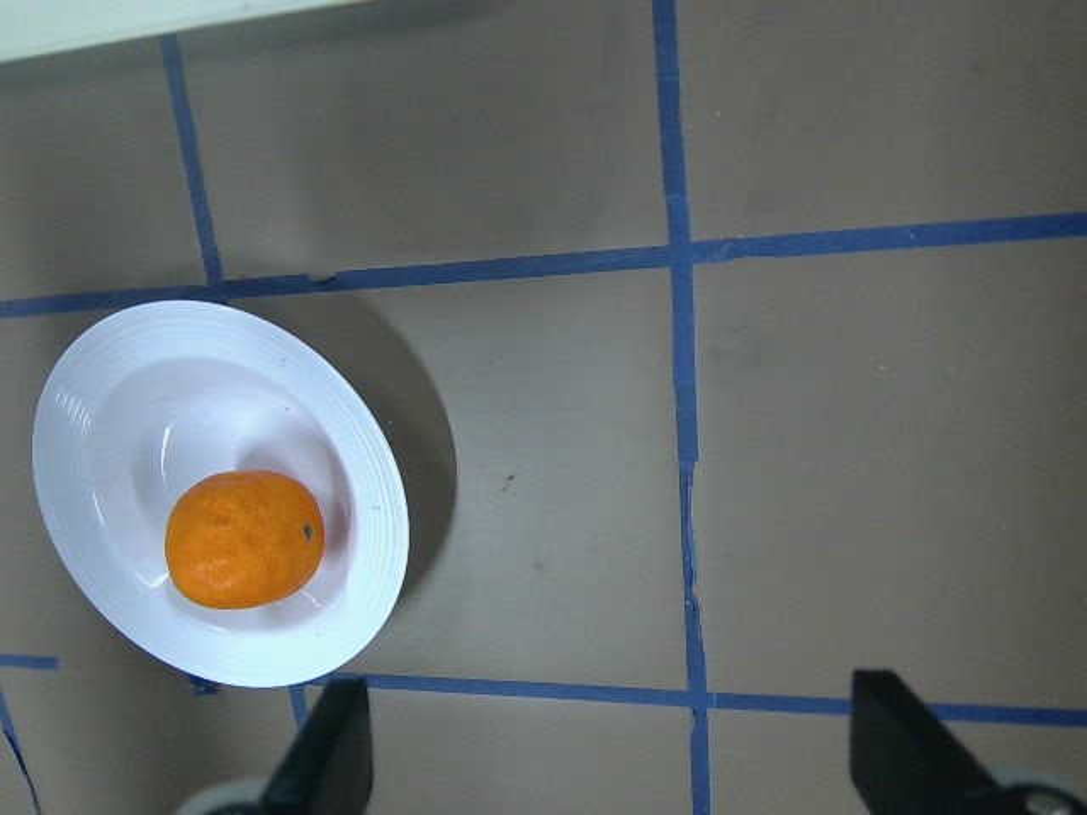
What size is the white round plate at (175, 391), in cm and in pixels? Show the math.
True size ~ 21.9 cm
Edges: (72, 345), (367, 640)
Apparent size = sqrt((367 - 72)**2 + (640 - 345)**2) = 417 px
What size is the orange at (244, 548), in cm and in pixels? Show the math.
True size ~ 6.8 cm
Edges: (244, 471), (244, 607)
Apparent size = 607 - 471 = 136 px
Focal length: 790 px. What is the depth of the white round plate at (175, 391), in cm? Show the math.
Depth = focal length * true size / apparent size = 790 * 21.9 / 417 = 41.5 cm
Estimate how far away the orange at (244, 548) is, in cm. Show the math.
Depth = focal length * true size / apparent size = 790 * 6.8 / 136 = 39.5 cm
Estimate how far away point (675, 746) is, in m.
0.440
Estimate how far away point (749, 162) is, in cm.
34.7
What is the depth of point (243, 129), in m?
0.391
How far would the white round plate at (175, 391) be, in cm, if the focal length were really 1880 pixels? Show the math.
Depth = focal length * true size / apparent size = 1880 * 21.9 / 417 = 98.7 cm
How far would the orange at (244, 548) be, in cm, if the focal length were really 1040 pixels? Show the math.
Depth = focal length * true size / apparent size = 1040 * 6.8 / 136 = 52.0 cm
